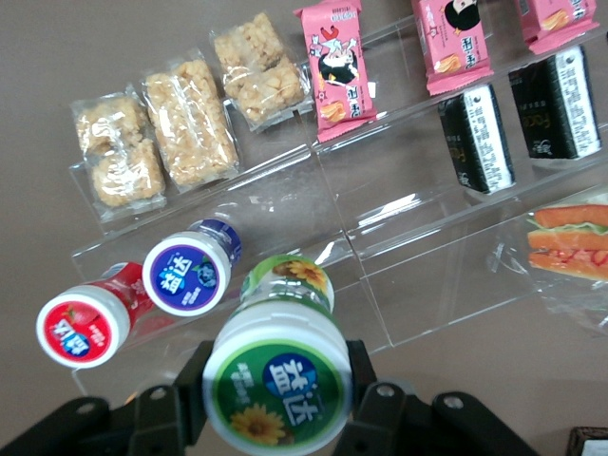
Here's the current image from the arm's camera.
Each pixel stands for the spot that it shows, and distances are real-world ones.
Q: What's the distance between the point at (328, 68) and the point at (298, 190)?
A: approx. 13.0 cm
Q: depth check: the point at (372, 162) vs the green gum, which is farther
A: the point at (372, 162)
